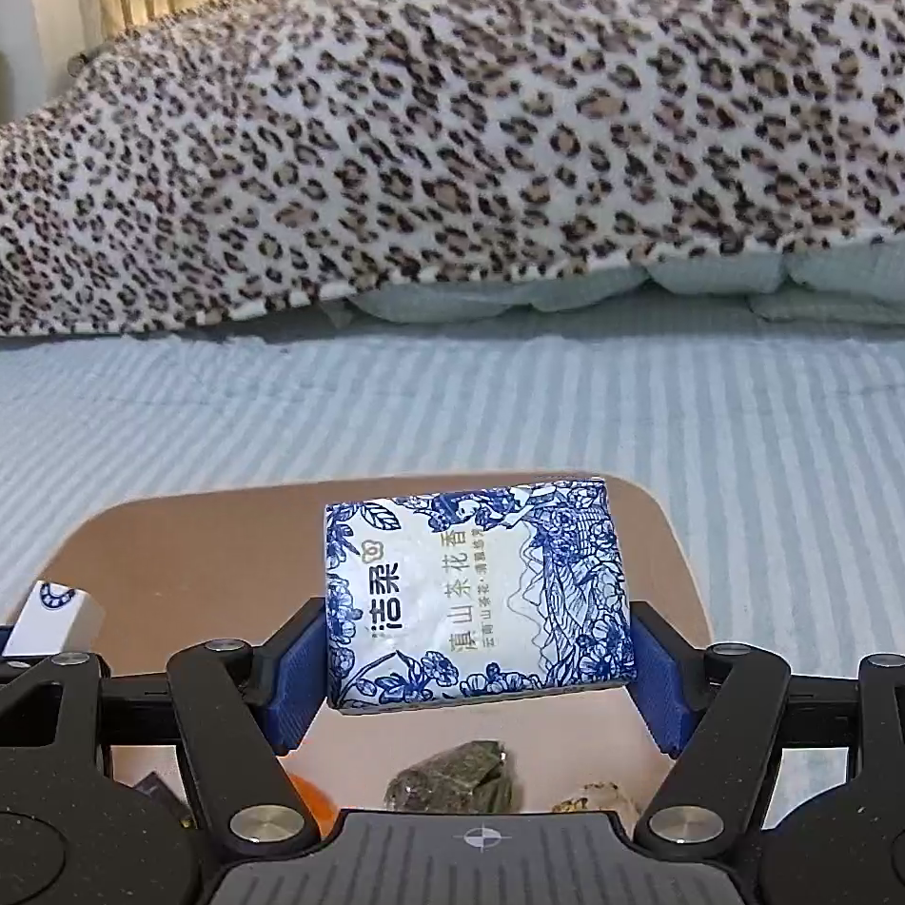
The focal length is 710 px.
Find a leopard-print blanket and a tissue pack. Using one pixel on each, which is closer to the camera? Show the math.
Leopard-print blanket: at (534, 138), depth ≈ 56.1 cm
Tissue pack: at (477, 595), depth ≈ 12.8 cm
Comparison: 12.8 < 56.1
Answer: tissue pack
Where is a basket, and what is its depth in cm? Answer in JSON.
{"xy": [182, 547], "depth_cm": 35.0}
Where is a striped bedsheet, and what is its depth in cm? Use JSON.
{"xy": [581, 404], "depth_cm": 57.2}
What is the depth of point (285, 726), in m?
0.095
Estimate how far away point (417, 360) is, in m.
0.653
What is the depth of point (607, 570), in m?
0.130
